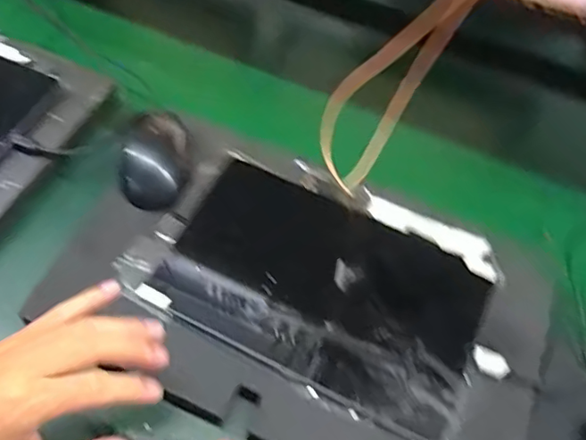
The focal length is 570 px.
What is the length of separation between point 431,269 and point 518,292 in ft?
0.242

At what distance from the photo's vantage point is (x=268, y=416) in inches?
16.90

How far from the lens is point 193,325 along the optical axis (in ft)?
1.471

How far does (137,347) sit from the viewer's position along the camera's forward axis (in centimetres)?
34.9

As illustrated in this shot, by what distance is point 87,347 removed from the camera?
0.330 metres

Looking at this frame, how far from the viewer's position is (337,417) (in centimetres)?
43.3

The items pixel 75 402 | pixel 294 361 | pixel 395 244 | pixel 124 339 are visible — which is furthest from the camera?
pixel 395 244

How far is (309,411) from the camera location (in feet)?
1.420

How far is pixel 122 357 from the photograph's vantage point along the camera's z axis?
13.35 inches

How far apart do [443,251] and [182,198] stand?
23.1 cm

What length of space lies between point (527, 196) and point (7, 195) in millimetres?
499

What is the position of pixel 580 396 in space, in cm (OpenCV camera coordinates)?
(22.3, 14.1, 49.6)

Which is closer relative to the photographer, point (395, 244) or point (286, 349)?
point (286, 349)

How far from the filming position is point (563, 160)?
0.809 meters

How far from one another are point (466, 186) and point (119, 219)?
354 millimetres

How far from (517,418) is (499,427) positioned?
0.017 meters

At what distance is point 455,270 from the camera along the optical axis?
510 mm

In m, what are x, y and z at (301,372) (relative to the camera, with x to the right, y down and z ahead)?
(0.004, 0.117, 0.445)

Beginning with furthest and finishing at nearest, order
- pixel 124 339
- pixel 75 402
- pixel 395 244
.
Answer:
pixel 395 244 → pixel 124 339 → pixel 75 402

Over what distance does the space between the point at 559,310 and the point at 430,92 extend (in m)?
0.417

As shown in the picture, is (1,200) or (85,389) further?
(1,200)

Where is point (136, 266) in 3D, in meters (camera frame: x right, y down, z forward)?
(-0.134, 0.040, 0.472)

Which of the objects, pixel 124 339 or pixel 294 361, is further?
pixel 294 361
